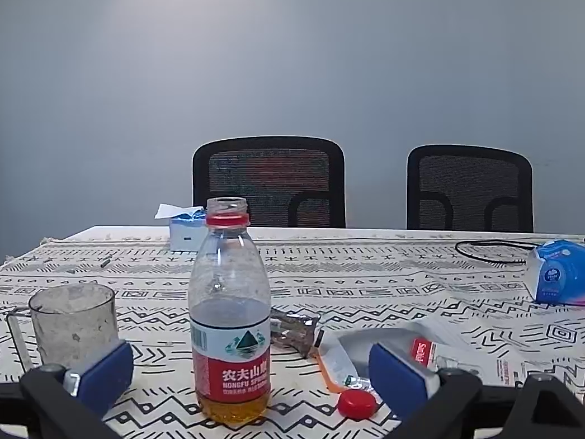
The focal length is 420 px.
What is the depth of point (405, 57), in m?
1.681
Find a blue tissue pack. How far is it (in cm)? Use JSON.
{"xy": [574, 271], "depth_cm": 48.9}
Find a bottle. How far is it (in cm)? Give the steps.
Position in the image: (229, 320)
Edges: (189, 312), (270, 312)
Apparent size = 270 − 189 = 81 px
Real size ≈ 6.1 cm
Depth = focal length × real size ÷ apparent size = 420 × 6.1 ÷ 81 = 31.6 cm
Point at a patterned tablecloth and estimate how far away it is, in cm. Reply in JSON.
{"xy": [386, 274], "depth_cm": 70.0}
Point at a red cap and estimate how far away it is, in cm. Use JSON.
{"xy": [356, 402], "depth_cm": 32.1}
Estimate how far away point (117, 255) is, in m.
0.867
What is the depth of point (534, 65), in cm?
155.9
